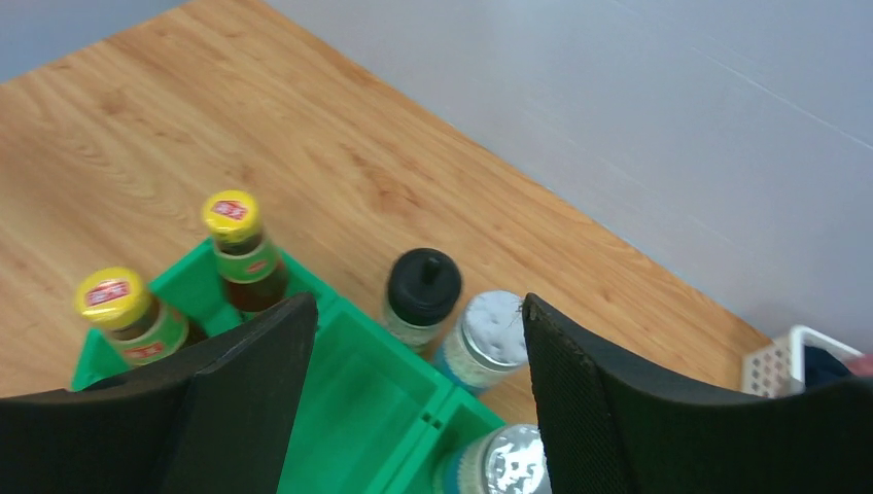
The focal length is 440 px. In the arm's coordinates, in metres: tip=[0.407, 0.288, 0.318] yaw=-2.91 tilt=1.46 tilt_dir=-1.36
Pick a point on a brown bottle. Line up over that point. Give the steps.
Brown bottle: at (252, 270)
Going straight down, the gripper lands at: (360, 447)
Offset right in the picture ≈ -0.091 m
Offset up in the picture ≈ 0.086 m
Picture right, in the arm's axes = (cos(yaw), sin(yaw)) = (cos(-2.91), sin(-2.91)) = (-0.973, -0.230)
Picture up, in the arm's axes = (-sin(yaw), cos(yaw)) = (0.230, -0.973)
Move = offset right × picture right + offset up × picture up = -0.091 × (-0.973, -0.230) + 0.086 × (0.230, -0.973) = (0.108, -0.063) m
Target = tip + move = (0.407, 0.288) + (0.108, -0.063) = (0.515, 0.225) m
Length of the move = √(0.108² + (-0.063)²) = 0.125 m
Lined up before the move (within 0.02 m)? 0.125 ≥ 0.02, so no
